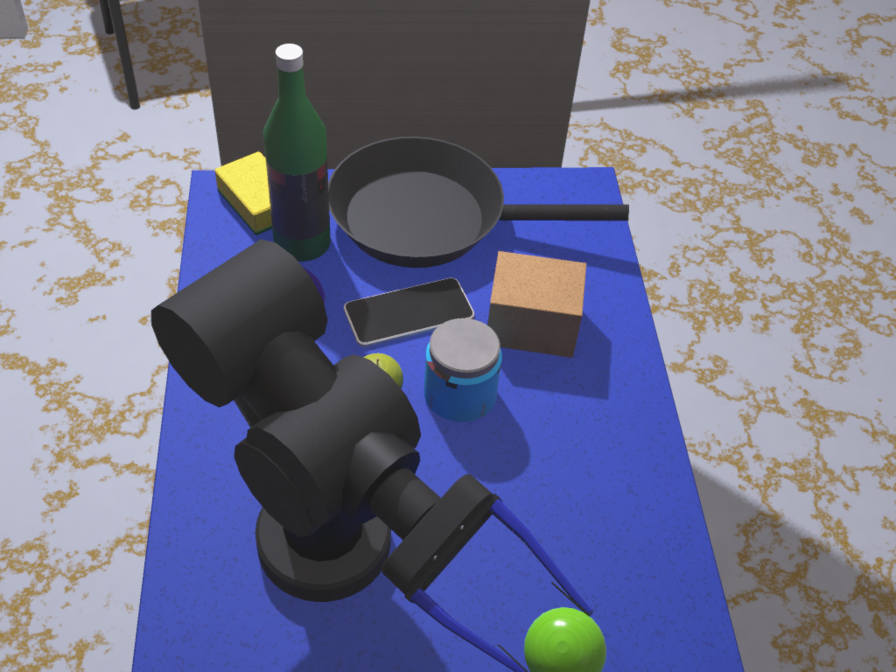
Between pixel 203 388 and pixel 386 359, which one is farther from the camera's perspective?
pixel 386 359

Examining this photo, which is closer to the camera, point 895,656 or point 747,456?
point 895,656

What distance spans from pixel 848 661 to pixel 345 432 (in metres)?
1.52

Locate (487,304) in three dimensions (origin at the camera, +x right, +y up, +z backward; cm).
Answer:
(5.1, 4.0, -140.0)

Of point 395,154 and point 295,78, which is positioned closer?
point 295,78

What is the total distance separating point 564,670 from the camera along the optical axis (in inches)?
33.80

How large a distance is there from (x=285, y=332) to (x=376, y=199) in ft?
1.91

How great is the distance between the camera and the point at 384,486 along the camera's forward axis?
0.94 meters

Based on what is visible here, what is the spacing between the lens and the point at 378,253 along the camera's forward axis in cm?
140.5

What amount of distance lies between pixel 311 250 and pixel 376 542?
0.45 m

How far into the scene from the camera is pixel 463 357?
121.6 centimetres

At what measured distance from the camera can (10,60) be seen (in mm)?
3152

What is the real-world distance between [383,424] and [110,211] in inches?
79.46

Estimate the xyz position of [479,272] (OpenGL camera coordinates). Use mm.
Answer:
(41, 84, -1437)

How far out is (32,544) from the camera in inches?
84.53

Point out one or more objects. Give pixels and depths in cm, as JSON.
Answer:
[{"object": "jar", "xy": [462, 370], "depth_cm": 120.4}, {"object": "sponge", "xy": [247, 191], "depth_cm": 145.8}]

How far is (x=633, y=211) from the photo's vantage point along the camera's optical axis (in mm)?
2873

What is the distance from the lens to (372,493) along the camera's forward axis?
0.95 metres
